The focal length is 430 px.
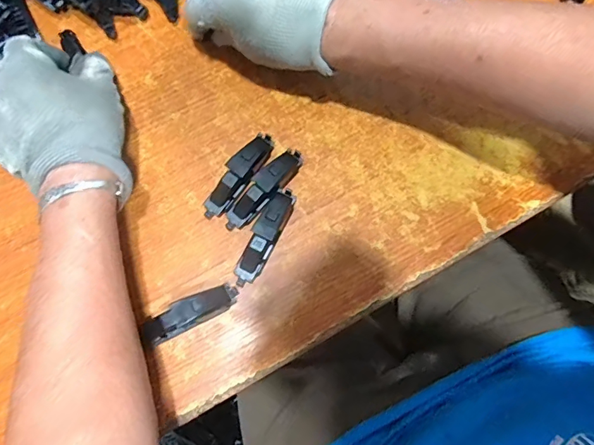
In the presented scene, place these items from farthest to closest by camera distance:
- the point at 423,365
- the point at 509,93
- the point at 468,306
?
the point at 468,306
the point at 423,365
the point at 509,93

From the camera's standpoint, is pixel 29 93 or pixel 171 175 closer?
pixel 29 93

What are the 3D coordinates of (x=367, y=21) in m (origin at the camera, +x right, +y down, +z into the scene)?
(0.047, -0.136, 0.294)

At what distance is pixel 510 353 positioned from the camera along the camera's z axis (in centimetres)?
42.0

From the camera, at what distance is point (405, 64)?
0.293 meters

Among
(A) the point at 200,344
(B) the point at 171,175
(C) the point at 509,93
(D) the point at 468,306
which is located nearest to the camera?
(C) the point at 509,93

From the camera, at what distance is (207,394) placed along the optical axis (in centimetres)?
31.0

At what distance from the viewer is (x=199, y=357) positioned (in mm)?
317

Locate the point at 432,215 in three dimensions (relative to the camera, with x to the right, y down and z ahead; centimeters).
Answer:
(10.9, -0.6, 35.1)

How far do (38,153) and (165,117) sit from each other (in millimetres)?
113

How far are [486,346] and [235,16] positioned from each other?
1.286 feet

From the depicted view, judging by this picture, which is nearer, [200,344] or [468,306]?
[200,344]

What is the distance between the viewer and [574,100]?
256mm

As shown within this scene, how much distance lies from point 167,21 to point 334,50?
0.585 feet

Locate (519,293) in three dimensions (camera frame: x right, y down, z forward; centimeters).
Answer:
(23.4, 7.5, 46.2)

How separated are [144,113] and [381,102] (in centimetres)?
20.5

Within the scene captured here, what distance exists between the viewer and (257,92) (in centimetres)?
37.6

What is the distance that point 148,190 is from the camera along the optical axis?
1.149ft

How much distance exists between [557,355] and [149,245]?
37.7 cm

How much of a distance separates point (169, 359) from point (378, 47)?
26.6 cm

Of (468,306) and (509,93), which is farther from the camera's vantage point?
(468,306)

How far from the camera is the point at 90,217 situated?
0.871 feet

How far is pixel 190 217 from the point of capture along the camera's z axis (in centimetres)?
34.6
